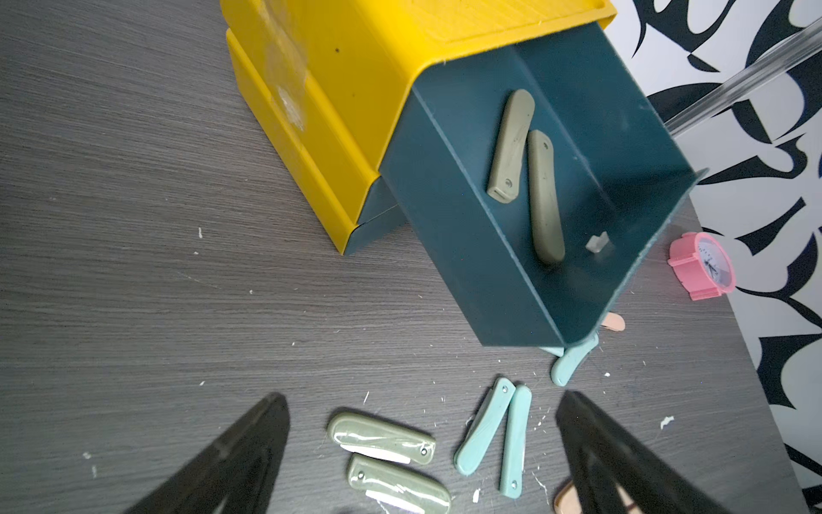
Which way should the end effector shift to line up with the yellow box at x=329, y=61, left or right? left
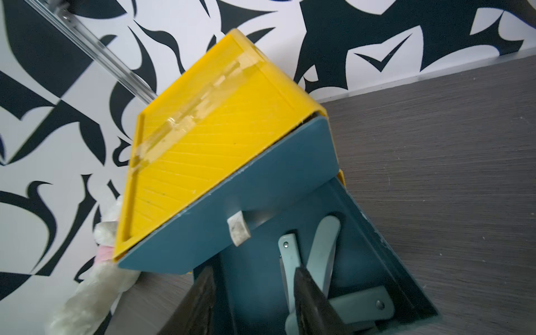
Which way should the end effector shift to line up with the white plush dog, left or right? left
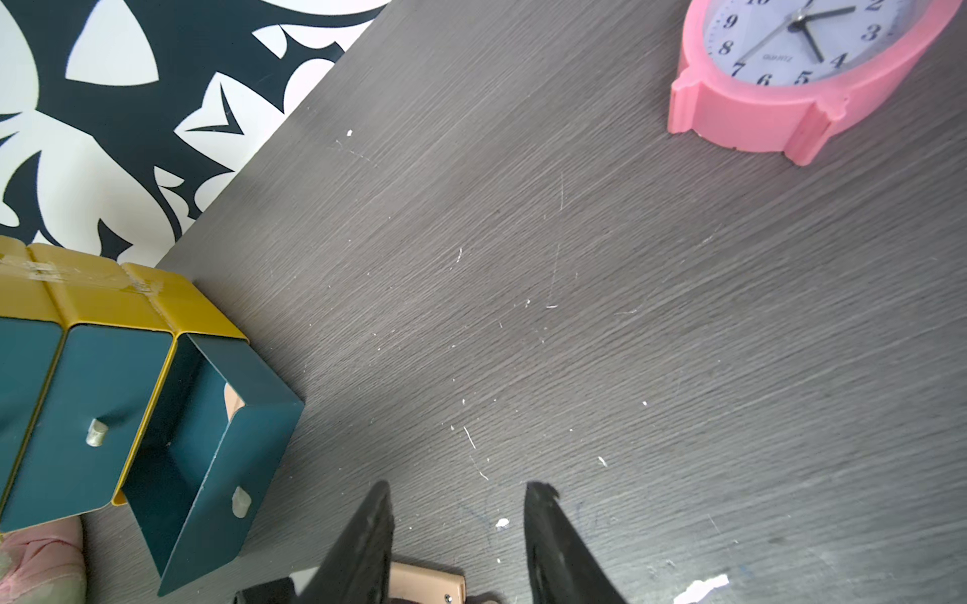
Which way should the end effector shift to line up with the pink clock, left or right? right
